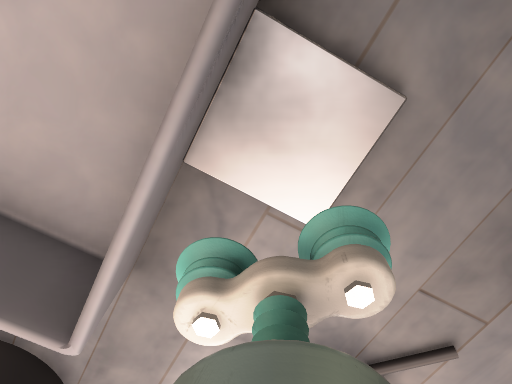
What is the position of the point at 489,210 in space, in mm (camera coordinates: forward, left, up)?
(287, -190, -15)

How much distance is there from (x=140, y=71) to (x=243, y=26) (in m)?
0.082

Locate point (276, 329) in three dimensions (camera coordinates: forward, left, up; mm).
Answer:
(91, -5, -35)

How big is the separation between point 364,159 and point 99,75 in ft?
0.661

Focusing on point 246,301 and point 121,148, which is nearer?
point 246,301

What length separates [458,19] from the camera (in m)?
0.233

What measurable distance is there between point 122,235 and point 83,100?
123mm

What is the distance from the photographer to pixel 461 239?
0.982 feet

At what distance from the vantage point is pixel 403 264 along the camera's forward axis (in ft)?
1.024

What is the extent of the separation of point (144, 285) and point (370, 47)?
28.1cm

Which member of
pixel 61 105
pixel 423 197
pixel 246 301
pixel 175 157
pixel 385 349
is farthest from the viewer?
pixel 385 349

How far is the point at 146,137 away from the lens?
0.268 meters

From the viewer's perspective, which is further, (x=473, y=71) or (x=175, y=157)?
(x=473, y=71)

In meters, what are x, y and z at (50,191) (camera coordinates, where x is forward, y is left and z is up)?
(0.291, 0.170, 0.000)

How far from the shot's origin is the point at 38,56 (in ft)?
0.815

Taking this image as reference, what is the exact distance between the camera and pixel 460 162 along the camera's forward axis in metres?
0.272

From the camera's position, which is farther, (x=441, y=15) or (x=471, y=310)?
(x=471, y=310)

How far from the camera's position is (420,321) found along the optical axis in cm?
33.7

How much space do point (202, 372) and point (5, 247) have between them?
0.927ft

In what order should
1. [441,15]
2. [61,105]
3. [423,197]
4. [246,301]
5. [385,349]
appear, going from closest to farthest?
[246,301]
[441,15]
[61,105]
[423,197]
[385,349]

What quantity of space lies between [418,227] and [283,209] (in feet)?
0.384

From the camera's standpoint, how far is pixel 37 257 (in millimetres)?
282

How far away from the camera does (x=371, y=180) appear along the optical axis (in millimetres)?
282
